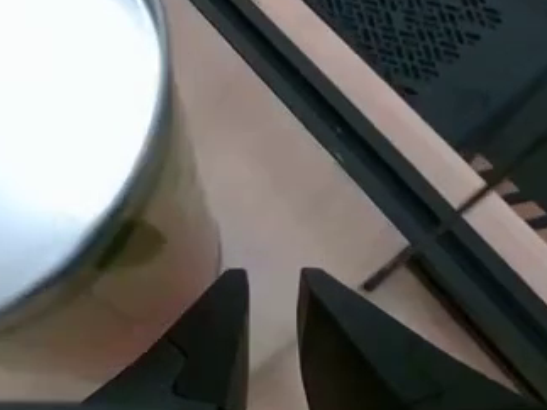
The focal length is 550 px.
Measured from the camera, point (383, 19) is 570 mm away.
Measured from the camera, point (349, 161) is 193 mm away.
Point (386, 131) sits 206 mm from the camera.
